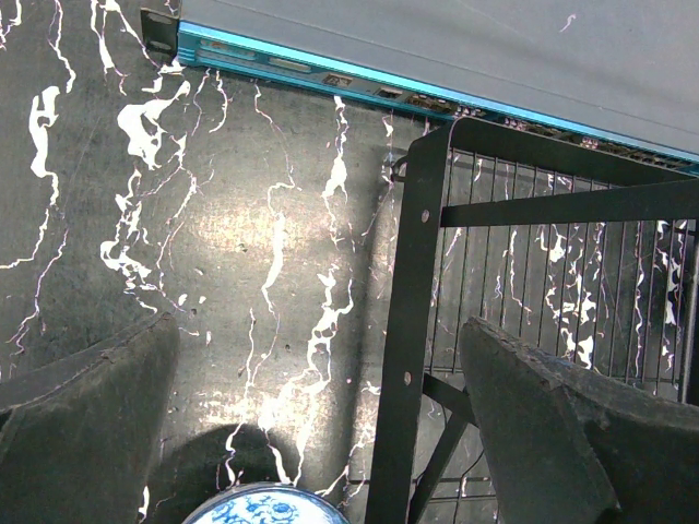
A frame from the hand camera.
1. the surface at column 397, row 139 further than 80 centimeters from cam
no
2. How far back from the lens is the table at column 36, row 218 in centimetres?
roughly 25.6 centimeters
3. please estimate depth for the surface at column 61, row 187
Measure in centimetres.
roughly 26.1 centimeters
4. Depth-wise, which is further back, the surface at column 145, row 188 or the surface at column 672, row 355?
the surface at column 672, row 355
5. In the actual world, the table at column 36, row 218 is how far from the surface at column 323, row 166 in centimetres?
roughly 17.5 centimeters
